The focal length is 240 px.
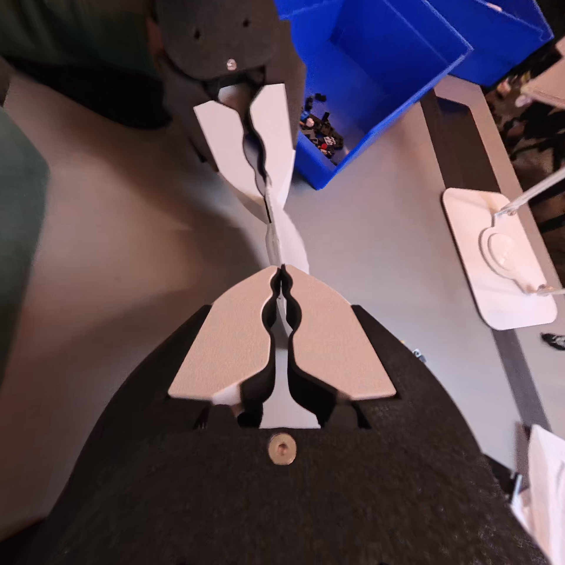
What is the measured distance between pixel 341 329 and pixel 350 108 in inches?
16.43

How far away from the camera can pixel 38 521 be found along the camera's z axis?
160 millimetres

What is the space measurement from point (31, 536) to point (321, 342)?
23.5cm

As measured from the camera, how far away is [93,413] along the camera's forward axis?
183 millimetres

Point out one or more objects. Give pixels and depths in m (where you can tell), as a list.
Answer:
- paper strip (275, 241): 0.169 m
- blue bin (397, 101)
- table (382, 244): 0.315 m

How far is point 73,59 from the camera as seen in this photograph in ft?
0.76

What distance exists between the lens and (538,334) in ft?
1.15

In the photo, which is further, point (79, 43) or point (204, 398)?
point (79, 43)

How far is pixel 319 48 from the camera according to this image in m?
0.39

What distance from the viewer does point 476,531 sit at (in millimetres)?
39

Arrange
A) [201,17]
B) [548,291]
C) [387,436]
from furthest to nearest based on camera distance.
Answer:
[548,291] > [201,17] > [387,436]

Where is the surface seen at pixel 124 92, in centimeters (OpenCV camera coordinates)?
(-16.5, -19.8, 24.7)

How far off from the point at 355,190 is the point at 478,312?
24.1 centimetres

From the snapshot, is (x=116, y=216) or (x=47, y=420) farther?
(x=116, y=216)

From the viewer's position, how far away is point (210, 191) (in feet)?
0.87

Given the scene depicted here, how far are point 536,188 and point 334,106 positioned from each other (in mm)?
308

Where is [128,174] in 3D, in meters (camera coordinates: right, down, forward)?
(-0.159, -0.111, 0.244)

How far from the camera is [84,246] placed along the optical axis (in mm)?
214
